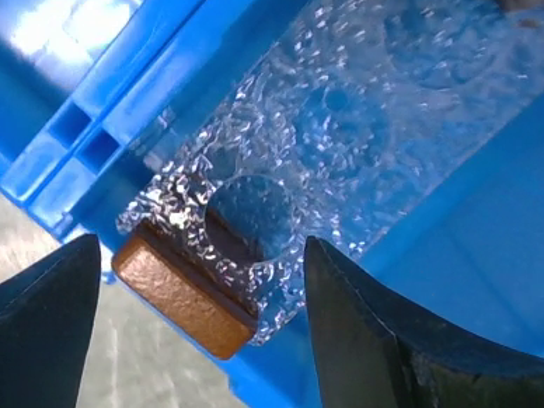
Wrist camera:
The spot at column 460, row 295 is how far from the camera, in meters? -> Roughly 0.221 meters.
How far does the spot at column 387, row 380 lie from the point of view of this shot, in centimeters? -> It's about 7.4 centimeters away.
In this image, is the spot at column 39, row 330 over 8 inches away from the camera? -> nope
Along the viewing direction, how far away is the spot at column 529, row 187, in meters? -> 0.233 meters or so.
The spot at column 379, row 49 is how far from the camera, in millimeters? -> The camera is 187 millimeters from the spot at column 379, row 49.
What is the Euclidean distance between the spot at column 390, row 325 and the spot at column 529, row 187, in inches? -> It's about 6.7 inches.
